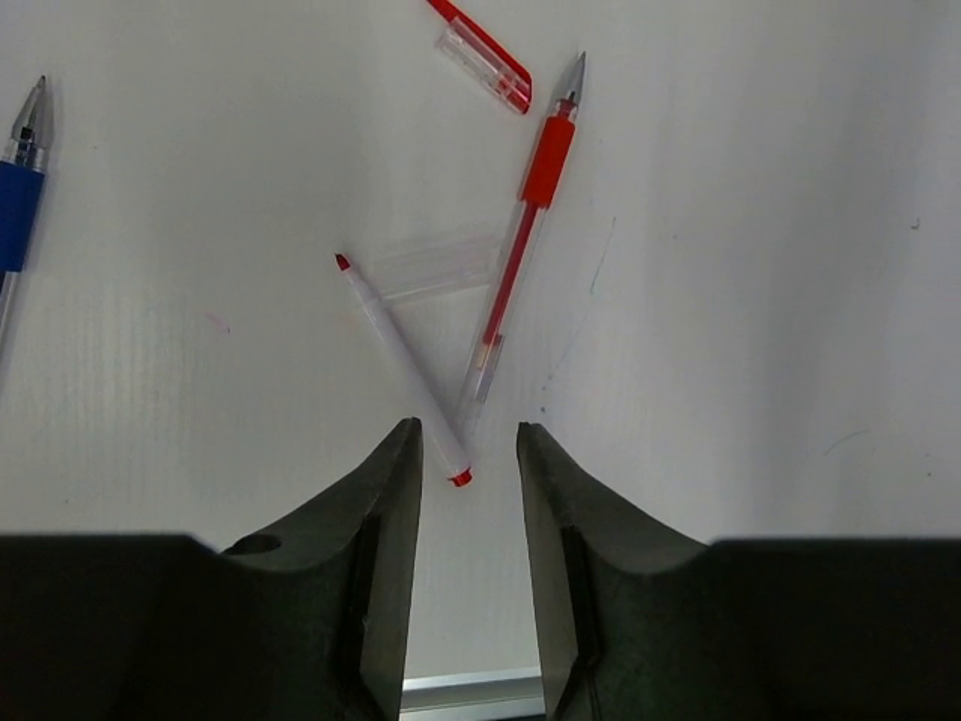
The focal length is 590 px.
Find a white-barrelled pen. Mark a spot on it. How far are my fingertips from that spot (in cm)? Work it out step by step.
Where the fingertips would meet: pixel (475, 442), depth ≈ 14.9 cm
White-barrelled pen: pixel (442, 436), depth ≈ 20.6 cm
Ahead = object depth - fingertip depth = 20.6 - 14.9 = 5.7 cm
Right of the fingertips ≈ -1.2 cm
Down from the fingertips ≈ 0.5 cm
Total distance = √(ahead² + right² + down²) = √(5.7² + (-1.2)² + 0.5²) = 5.8 cm
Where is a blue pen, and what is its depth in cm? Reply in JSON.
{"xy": [24, 153], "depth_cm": 16.1}
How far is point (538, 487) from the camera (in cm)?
12.6
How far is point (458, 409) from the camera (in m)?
0.21
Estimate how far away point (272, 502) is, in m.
0.20
